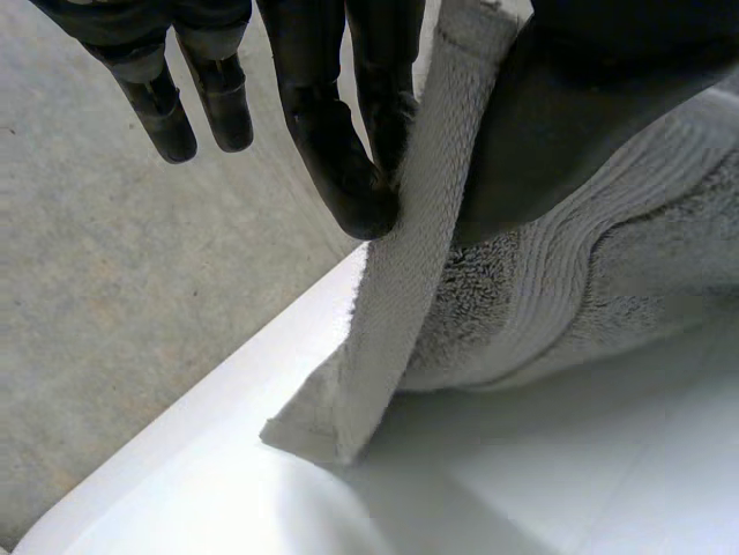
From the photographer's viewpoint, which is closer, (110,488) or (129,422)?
(110,488)

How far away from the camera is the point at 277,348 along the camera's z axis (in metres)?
0.573

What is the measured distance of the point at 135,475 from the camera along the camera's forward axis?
0.495 metres

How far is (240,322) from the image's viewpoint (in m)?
0.660

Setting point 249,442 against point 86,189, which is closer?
point 249,442

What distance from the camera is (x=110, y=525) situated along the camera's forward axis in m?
0.437

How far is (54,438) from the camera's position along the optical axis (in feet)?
1.844

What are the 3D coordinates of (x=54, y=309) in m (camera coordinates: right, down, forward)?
(-0.387, 0.034, 0.551)

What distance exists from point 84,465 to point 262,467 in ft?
1.182

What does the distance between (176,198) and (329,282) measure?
239 mm

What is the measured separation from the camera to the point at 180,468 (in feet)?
1.476

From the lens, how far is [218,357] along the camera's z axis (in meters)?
0.649

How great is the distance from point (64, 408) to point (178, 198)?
0.993 feet

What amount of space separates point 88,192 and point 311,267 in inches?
12.21

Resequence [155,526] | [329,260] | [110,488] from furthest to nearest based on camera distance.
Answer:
[329,260] > [110,488] > [155,526]

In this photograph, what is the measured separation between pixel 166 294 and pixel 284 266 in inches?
6.63

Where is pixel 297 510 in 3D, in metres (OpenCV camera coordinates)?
(-0.049, 0.154, 0.303)

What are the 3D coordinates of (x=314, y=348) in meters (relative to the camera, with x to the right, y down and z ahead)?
(-0.063, 0.075, 0.508)

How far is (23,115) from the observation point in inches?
20.47

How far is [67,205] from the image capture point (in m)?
0.547

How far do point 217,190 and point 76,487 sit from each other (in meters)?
0.426

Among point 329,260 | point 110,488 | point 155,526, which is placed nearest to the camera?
point 155,526
